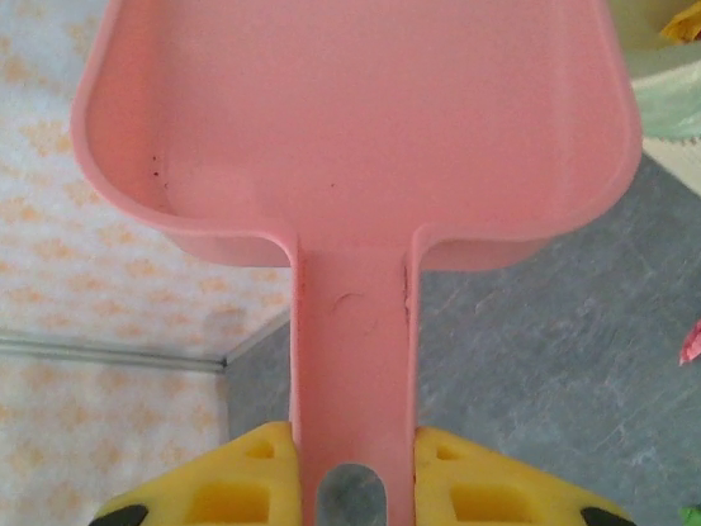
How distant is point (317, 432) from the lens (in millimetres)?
93

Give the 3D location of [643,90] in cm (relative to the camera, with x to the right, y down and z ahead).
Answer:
(14.7, -8.6, 24.2)

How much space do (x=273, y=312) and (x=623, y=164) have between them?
90.4 cm

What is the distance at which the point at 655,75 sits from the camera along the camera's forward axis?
0.236m

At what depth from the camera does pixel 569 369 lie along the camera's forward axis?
20.90 inches

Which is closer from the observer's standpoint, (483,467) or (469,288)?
(483,467)

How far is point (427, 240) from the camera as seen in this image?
0.323 feet

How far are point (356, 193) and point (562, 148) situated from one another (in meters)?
0.061

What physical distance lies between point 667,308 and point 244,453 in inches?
20.17

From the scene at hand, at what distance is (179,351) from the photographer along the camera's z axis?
106.7 cm

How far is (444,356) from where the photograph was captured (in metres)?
0.657

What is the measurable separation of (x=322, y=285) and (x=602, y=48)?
10.0 centimetres

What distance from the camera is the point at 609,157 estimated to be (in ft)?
0.389

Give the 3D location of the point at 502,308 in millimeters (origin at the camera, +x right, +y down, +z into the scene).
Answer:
(189, 57, 610)

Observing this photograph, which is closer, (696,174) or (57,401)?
(696,174)

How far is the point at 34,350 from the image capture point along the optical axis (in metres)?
0.897

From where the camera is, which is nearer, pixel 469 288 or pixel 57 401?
pixel 469 288
